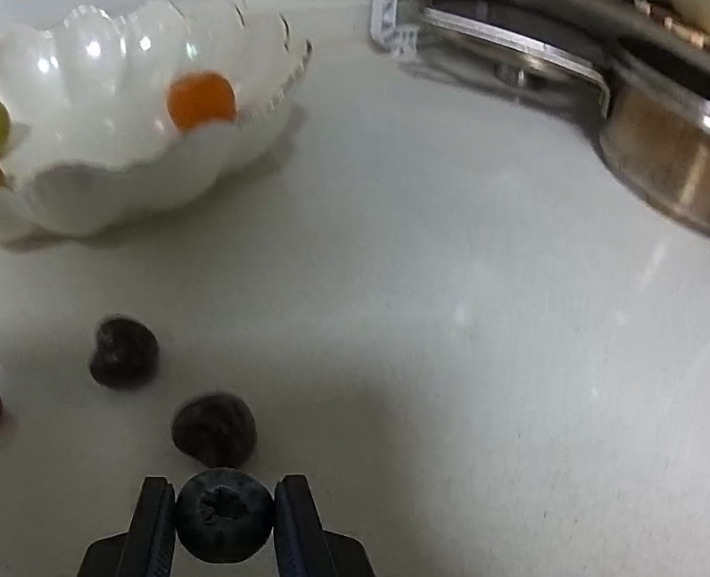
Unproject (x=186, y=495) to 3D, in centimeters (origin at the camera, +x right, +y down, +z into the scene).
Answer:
(-3.5, 4.4, 10.7)

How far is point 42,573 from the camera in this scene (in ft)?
0.463

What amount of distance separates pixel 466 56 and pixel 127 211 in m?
0.435

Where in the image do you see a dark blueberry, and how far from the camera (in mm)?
(223, 517), 105 mm

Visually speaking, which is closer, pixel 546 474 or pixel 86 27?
pixel 546 474

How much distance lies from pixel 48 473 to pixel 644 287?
0.317 m

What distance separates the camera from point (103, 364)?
0.624ft

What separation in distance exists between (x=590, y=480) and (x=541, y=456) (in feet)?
0.078

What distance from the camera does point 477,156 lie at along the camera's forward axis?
37.4cm

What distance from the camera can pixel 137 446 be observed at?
184 mm

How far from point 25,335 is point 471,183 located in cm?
27.3

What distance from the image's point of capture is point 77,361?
0.209 metres

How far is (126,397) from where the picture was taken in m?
0.199

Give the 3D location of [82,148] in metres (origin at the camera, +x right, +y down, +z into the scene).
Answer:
(-0.176, -0.098, 0.327)

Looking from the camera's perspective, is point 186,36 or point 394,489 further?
point 186,36

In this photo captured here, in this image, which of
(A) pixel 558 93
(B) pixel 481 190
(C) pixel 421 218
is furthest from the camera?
(A) pixel 558 93

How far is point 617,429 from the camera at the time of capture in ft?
0.716

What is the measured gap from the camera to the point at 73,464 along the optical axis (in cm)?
17.4
